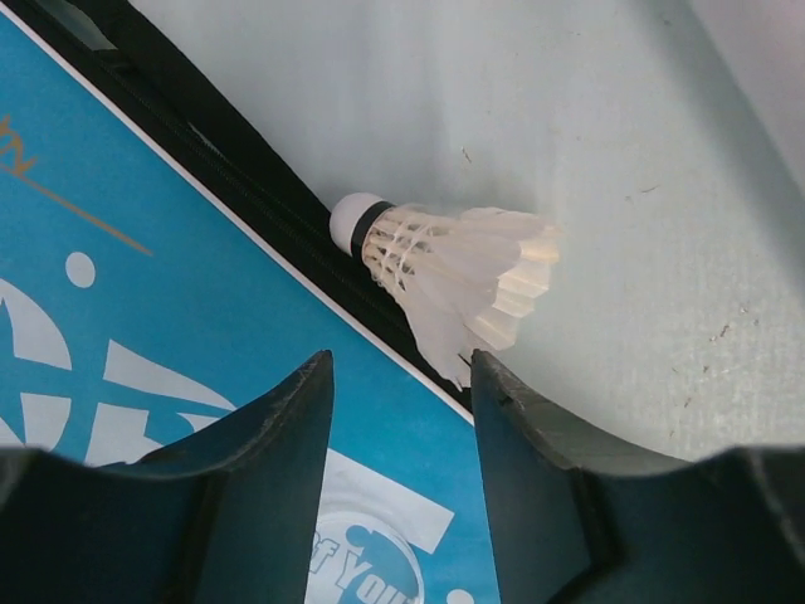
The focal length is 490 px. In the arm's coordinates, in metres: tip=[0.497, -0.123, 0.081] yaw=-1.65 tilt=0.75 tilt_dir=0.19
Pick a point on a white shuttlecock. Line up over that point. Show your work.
White shuttlecock: at (466, 276)
Spot straight below the gripper: (419, 343)
Gap right in the picture ≈ 0.015 m
Gap up in the picture ≈ 0.024 m
Picture right, in the arm's axes = (cos(yaw), sin(yaw)) = (cos(-1.65), sin(-1.65)) = (-0.079, -0.997)
Picture up, in the arm's axes = (-sin(yaw), cos(yaw)) = (0.997, -0.079)
Move = gap right · picture right + gap up · picture up = 0.015 · (-0.079, -0.997) + 0.024 · (0.997, -0.079) = (0.023, -0.017) m
Target = tip + move = (0.497, -0.123) + (0.023, -0.017) = (0.520, -0.140) m
Distance to move = √(0.023² + (-0.017)²) = 0.029 m
Already lined up (within 0.02 m)? 0.029 ≥ 0.02, so no
